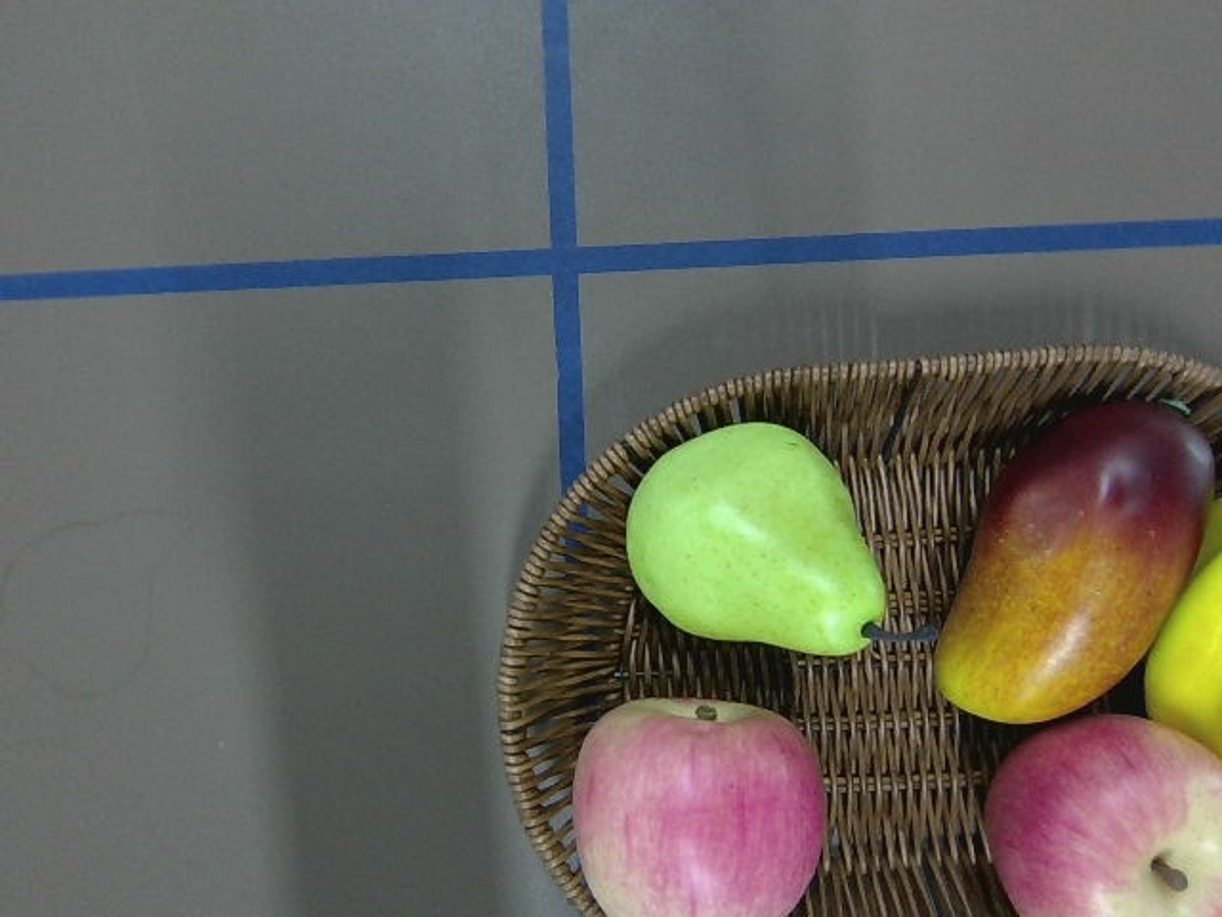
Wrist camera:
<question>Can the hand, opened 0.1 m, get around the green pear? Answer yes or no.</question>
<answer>Yes</answer>
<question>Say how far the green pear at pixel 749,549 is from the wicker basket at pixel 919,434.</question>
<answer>0.087 m</answer>
